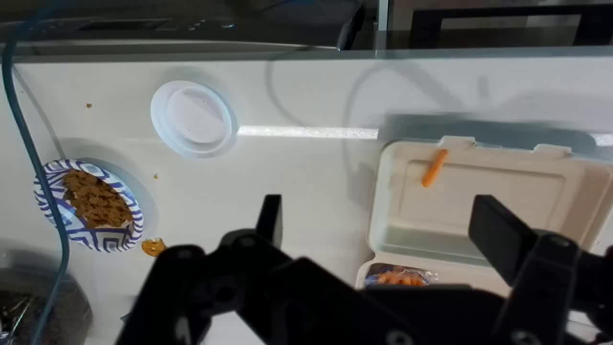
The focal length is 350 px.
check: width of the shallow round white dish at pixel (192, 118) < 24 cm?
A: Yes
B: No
A
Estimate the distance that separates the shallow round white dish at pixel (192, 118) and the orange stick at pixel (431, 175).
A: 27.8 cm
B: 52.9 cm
A
